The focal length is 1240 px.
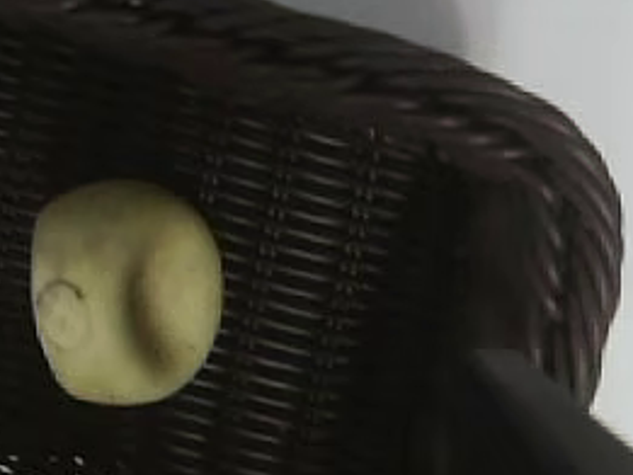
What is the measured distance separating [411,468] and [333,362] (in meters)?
0.036

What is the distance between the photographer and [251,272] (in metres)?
0.370

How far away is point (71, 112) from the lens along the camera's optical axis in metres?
0.375

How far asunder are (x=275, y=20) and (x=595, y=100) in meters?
0.120

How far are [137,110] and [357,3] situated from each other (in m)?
0.073

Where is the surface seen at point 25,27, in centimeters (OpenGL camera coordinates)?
(-9.0, 6.5, -37.4)

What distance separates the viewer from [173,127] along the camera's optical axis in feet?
1.211

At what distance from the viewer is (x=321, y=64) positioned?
252 millimetres

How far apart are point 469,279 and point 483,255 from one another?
0.019 metres

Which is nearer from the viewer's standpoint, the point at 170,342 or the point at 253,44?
the point at 253,44

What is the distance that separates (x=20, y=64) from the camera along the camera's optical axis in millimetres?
377

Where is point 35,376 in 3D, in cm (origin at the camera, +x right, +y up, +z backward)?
(-8.8, -4.4, -38.8)

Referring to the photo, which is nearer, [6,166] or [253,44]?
[253,44]

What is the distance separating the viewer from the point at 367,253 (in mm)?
361

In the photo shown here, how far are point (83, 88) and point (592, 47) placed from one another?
0.147 meters

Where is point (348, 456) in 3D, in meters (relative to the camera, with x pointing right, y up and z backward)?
(0.008, -0.063, -0.369)

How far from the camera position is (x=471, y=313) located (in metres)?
0.322

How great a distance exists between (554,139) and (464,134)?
0.016 meters

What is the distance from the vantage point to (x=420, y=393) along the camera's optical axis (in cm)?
36.2

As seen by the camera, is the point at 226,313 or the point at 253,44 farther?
the point at 226,313

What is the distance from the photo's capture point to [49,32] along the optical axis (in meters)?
0.373
